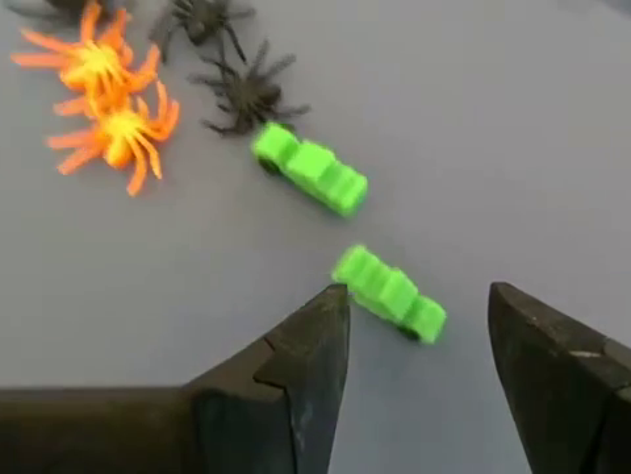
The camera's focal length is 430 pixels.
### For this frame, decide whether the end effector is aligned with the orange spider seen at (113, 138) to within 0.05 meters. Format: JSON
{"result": false}

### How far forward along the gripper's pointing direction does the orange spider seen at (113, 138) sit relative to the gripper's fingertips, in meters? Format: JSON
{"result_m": 0.026}

